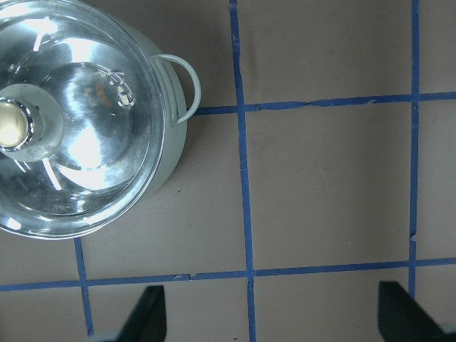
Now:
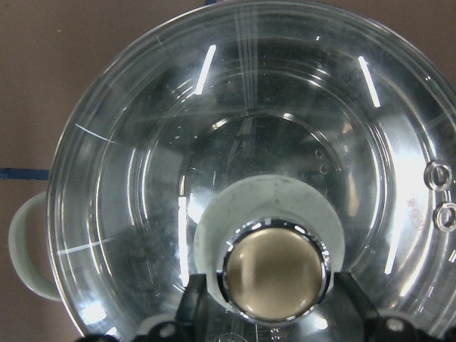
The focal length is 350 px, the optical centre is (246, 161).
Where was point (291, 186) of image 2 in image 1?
[28, 88]
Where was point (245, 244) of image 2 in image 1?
out of view
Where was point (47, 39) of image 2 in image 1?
out of view
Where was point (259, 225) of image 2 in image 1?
out of view
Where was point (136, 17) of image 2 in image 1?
out of view
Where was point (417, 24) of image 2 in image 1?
out of view
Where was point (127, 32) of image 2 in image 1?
out of view
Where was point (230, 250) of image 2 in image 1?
out of view
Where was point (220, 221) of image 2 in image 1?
out of view
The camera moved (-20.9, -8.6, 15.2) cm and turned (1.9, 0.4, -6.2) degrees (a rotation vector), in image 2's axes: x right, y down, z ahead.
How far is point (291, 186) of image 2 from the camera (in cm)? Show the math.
Match in image 1: (28, 88)
Lens distortion: small
Corrected for the turn = (28, 88) rotated by (-1.9, -0.4, 6.2) degrees = (35, 77)
Disparity in x = 35 - 291 = -256 px
Pixels from centre = 35 - 246 = -211 px
Depth = (focal length * move right - pixels from centre * move ahead) / disparity = (350 * (-20.9) - (-211) * 15.2) / (-256) = (-7315 - (-3207.2)) / (-256) = -4107.8 / (-256) = 16.0 cm
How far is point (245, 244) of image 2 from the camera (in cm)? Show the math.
Match in image 1: out of view, so can't triangulate
Depth ≈ 13.5 cm
